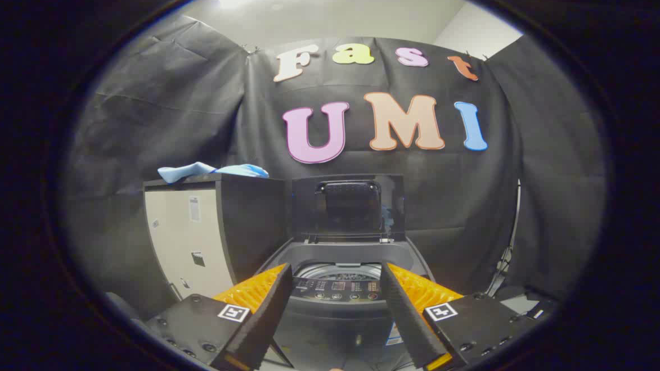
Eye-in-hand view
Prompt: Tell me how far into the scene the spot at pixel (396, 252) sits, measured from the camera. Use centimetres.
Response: 53.4 cm.

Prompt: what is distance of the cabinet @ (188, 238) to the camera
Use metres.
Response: 0.340 m.

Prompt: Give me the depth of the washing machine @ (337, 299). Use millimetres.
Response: 285 mm.

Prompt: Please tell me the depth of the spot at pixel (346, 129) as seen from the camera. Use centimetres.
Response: 83.5 cm.

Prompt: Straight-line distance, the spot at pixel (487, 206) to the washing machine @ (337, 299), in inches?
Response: 36.9 in.

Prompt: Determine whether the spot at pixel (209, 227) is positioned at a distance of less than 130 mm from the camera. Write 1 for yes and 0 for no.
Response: 0

